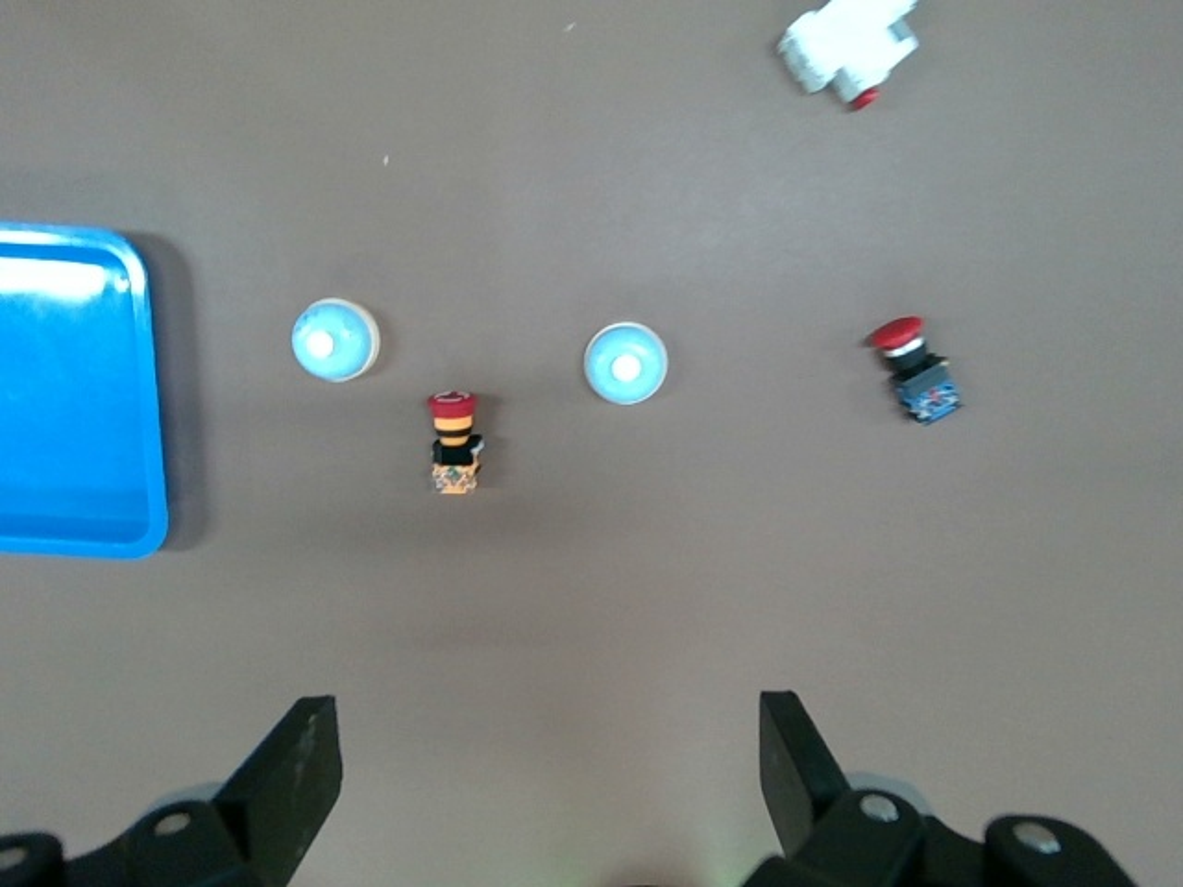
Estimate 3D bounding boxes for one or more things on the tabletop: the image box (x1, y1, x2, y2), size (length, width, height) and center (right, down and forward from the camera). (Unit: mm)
- light blue round cap: [584, 322, 667, 405], [59, 59, 41], [25, -60, 547] mm
- light blue round cap: [292, 298, 381, 383], [58, 58, 41], [-193, -80, 551] mm
- small toy figurine: [871, 316, 961, 425], [82, 39, 27], [246, -56, 546] mm

